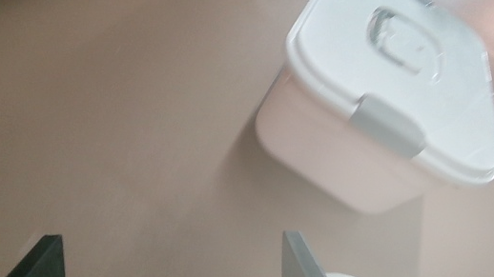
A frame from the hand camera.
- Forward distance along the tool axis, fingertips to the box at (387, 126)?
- approximately 15.6 cm
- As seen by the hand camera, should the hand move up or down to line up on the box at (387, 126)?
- up
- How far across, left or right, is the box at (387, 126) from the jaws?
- right 17.3 cm
